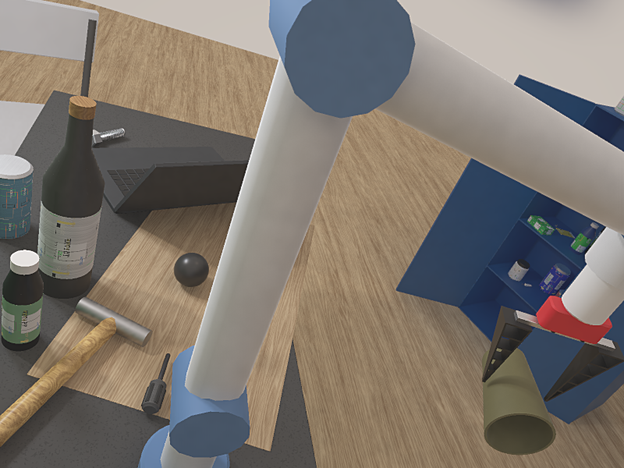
Give me the range from the camera to the screwdriver seen at (156, 391).
Answer: Approximately 0.662 metres.
Give me the range from the camera to the bottle seen at (71, 207).
Answer: Approximately 0.673 metres.
Give me the range from the camera to the cup seen at (515, 398).
Answer: Approximately 0.583 metres.
Give me the range from the camera to the bolt seen at (106, 136).
Answer: Approximately 1.138 metres.
Give me the range from the camera to pixel (556, 329).
Answer: Approximately 0.547 metres.
Give me the range from the camera to pixel (537, 122).
Answer: Approximately 0.366 metres.
Compute the norm of the vector from the bolt seen at (106, 136) to the screwdriver seen at (156, 391).
Answer: Approximately 0.685 metres.
Check which of pixel (277, 274) and pixel (416, 382) is farther from the camera.
Answer: Pixel (416, 382).
